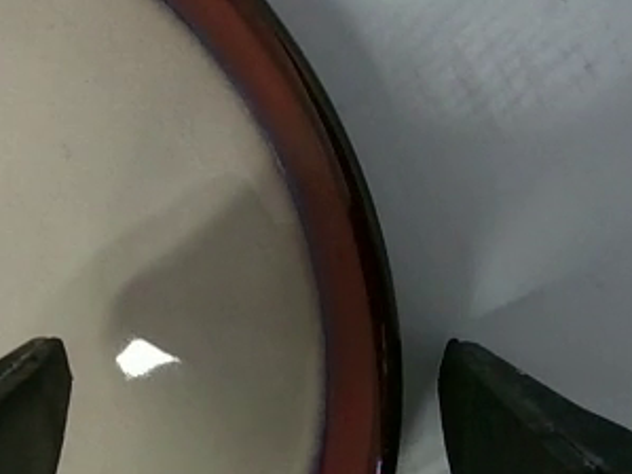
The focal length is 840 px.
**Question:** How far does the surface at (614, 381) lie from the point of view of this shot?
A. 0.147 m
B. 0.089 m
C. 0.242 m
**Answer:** A. 0.147 m

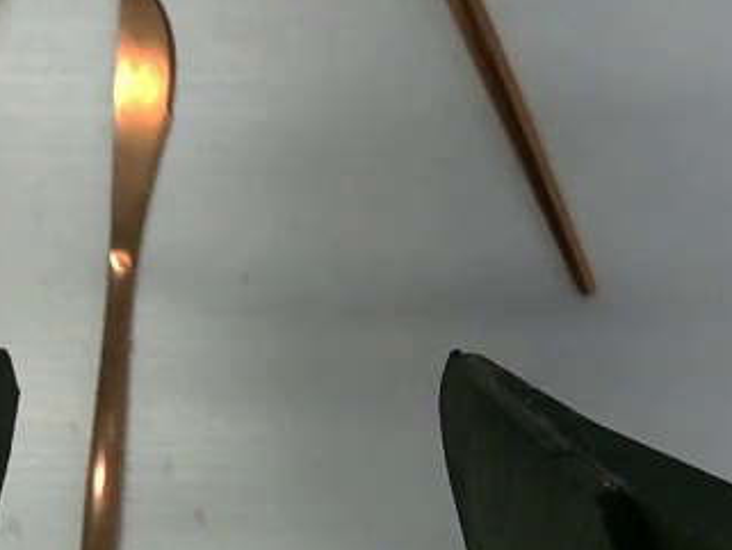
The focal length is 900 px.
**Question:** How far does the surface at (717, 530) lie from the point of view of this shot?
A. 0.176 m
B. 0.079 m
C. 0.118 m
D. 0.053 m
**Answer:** B. 0.079 m

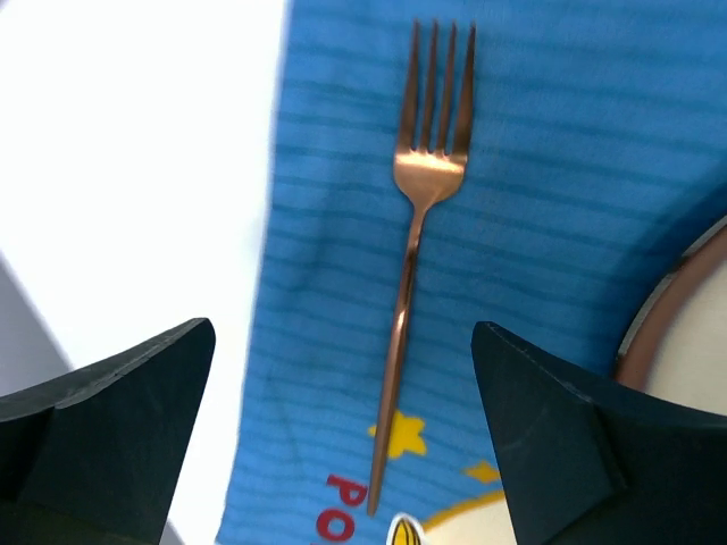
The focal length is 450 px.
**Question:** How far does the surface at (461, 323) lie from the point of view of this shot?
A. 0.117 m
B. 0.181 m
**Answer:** B. 0.181 m

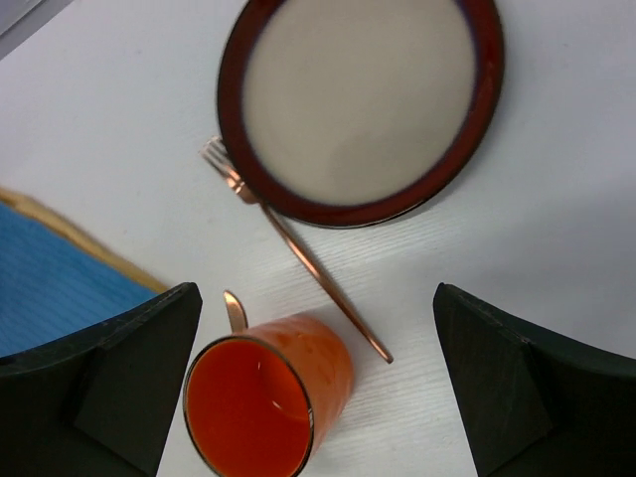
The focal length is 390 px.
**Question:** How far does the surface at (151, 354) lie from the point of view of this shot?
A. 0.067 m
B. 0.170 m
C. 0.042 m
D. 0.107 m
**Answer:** D. 0.107 m

